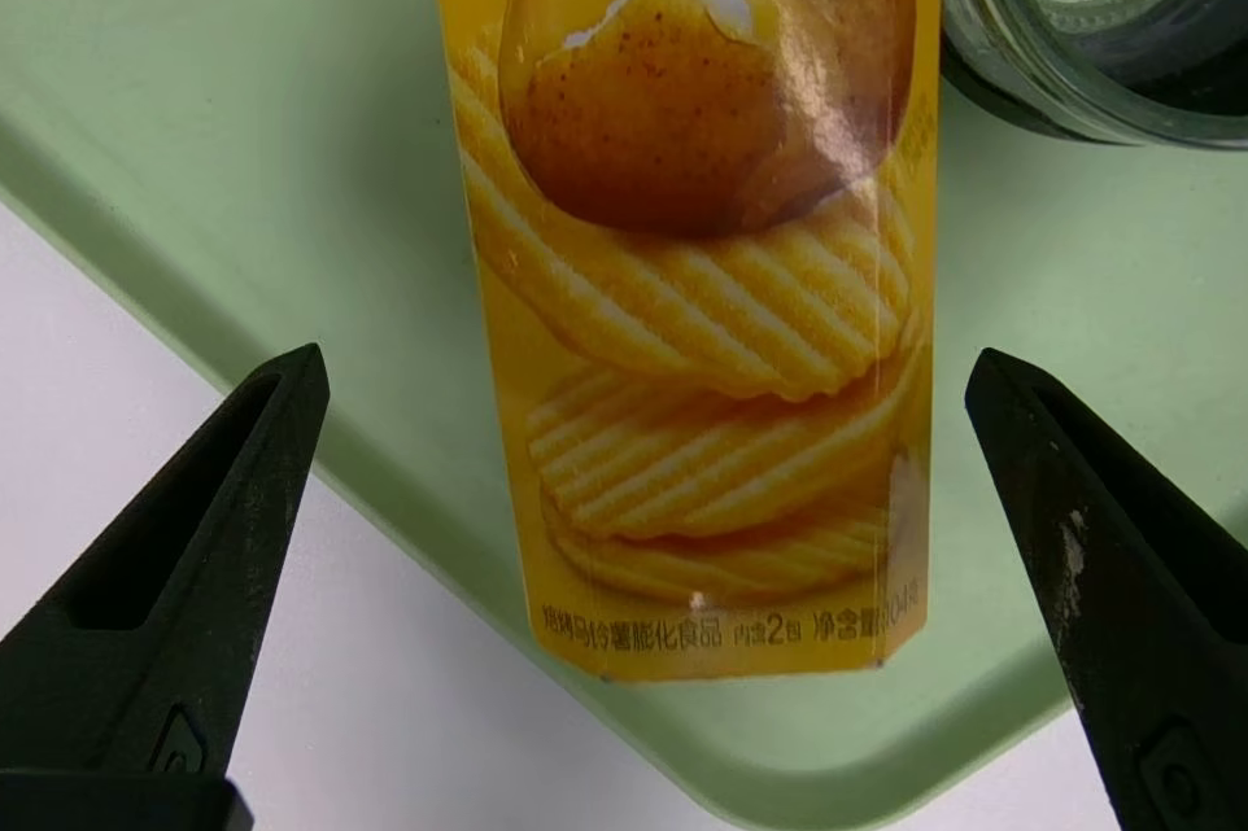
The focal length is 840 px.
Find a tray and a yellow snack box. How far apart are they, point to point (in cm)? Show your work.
Tray: pixel (186, 95), depth ~ 15.8 cm
Yellow snack box: pixel (694, 79), depth ~ 9.5 cm
Difference in the image plane ~ 8.9 cm
Depth difference = 15.8 - 9.5 = 6.3 cm
Total distance = sqrt(difference in the image plane**2 + depth difference**2) = sqrt(8.9**2 + 6.3**2) = 10.9 cm
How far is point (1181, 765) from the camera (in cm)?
7.3
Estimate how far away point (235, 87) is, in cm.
15.6
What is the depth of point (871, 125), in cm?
9.5
